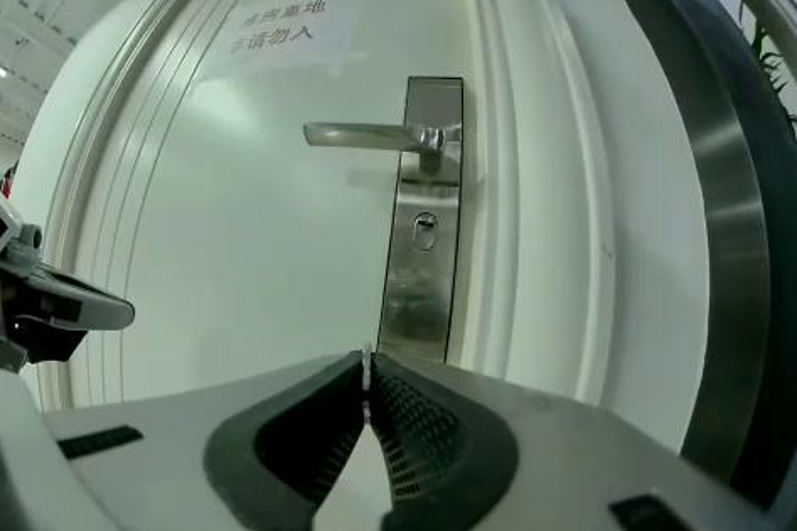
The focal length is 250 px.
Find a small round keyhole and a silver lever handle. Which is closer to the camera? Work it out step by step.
Small round keyhole: pixel (423, 230), depth ≈ 25.5 cm
Silver lever handle: pixel (358, 134), depth ≈ 22.4 cm
Depths: 22.4 < 25.5
Closer to the camera: silver lever handle
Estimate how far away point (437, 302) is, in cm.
24.0
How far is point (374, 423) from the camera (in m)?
0.097
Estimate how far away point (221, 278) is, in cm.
30.0
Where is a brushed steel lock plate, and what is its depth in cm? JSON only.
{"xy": [418, 284], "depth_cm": 24.7}
